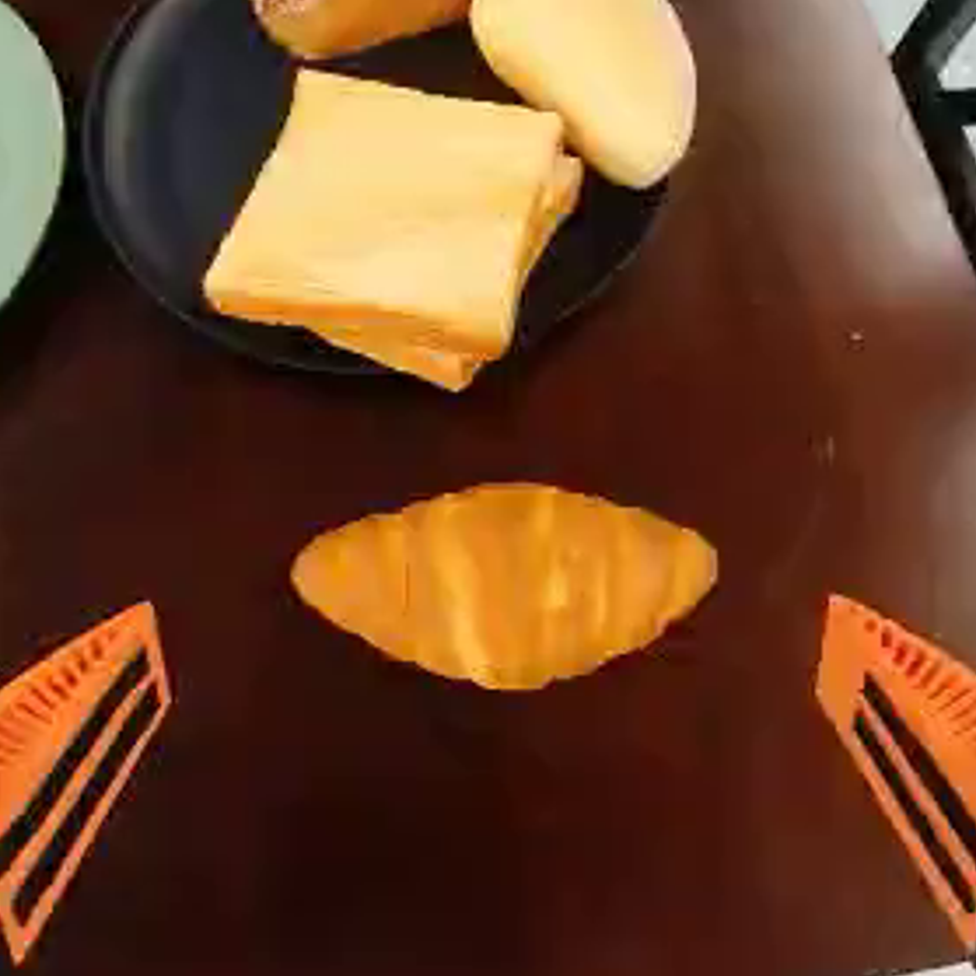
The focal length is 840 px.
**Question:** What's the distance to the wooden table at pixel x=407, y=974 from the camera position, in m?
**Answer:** 0.264 m.

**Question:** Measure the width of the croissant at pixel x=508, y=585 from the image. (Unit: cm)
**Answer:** 6.7 cm.

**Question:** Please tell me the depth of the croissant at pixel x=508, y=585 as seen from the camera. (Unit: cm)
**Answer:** 26.2 cm.

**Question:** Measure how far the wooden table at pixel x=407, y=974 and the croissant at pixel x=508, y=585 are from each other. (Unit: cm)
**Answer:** 12.9 cm.

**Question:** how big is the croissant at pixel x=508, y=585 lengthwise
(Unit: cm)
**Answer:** 14.0 cm.

